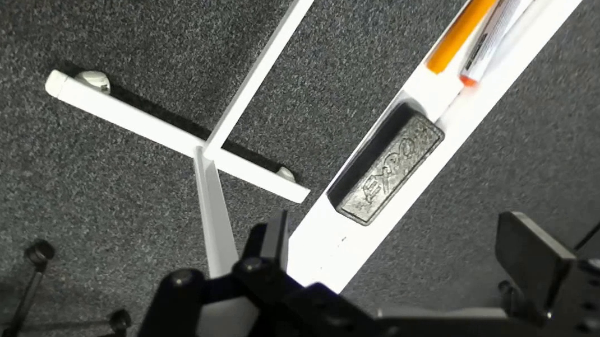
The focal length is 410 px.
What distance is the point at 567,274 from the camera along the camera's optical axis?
115mm

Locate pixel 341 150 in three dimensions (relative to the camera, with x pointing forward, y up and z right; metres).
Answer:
(1.243, 0.054, 0.129)

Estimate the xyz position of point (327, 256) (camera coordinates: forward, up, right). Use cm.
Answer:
(44.4, -9.7, 3.1)

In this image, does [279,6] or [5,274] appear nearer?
[279,6]

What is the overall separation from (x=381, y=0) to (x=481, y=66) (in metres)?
0.760

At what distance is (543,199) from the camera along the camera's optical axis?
1629 millimetres

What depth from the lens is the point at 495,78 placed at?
37.6 centimetres

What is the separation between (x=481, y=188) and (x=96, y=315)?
1429 mm

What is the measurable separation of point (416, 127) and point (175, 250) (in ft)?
3.546

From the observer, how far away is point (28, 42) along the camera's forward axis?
0.910m

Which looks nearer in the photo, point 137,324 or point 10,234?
point 10,234

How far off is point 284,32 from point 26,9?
533mm

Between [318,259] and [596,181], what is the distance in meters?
1.744

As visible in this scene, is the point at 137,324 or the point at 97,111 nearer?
the point at 97,111

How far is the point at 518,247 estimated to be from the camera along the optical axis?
0.143 m

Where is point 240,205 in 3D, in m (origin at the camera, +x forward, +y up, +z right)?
(1.242, -0.114, -0.180)

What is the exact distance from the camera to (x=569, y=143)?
1504 millimetres

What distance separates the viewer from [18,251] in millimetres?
1158

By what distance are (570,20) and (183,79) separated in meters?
1.186

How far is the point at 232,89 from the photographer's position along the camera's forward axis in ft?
3.444

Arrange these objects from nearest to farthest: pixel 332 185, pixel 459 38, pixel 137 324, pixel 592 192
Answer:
pixel 459 38
pixel 332 185
pixel 137 324
pixel 592 192

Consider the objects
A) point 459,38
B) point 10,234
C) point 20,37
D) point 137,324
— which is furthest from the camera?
point 137,324

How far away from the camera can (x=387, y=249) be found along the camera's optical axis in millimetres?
1570
